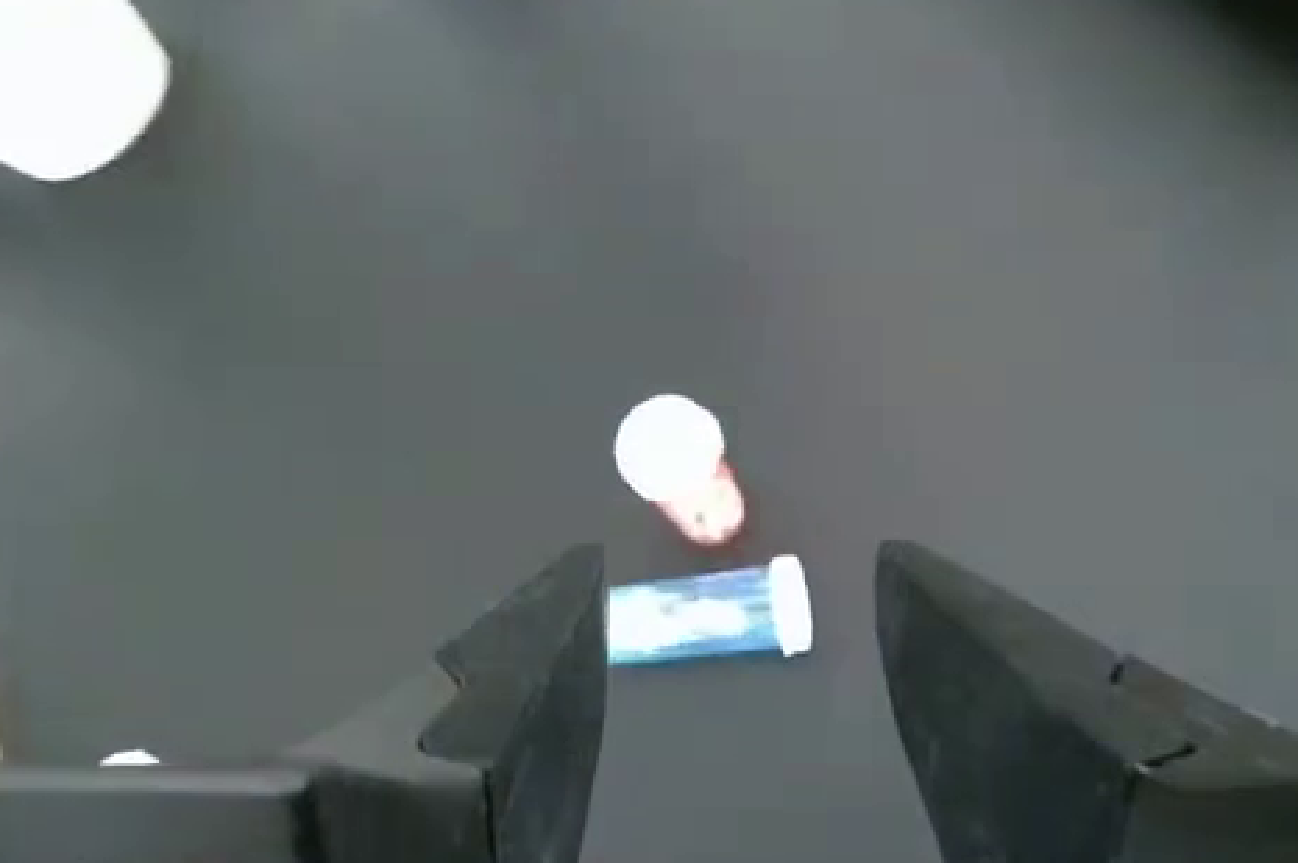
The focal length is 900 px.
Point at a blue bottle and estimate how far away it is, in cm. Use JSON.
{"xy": [708, 616], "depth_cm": 26.7}
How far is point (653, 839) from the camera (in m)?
0.26
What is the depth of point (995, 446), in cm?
27.3
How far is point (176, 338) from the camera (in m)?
0.38
